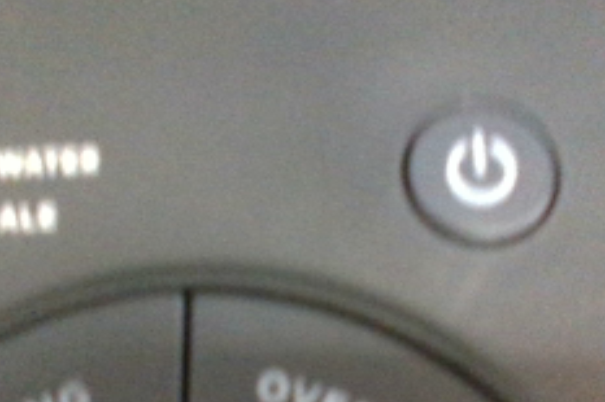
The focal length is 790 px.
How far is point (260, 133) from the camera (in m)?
0.067
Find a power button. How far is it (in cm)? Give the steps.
Location: (481, 164)
Edges: (408, 176), (556, 176)
Size in the image = 556 - 408 = 148 px
Real size: about 1.2 cm
Depth = focal length * real size / size in the image = 790 * 1.2 / 148 = 6.4 cm
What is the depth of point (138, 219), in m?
0.064
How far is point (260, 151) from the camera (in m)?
0.066
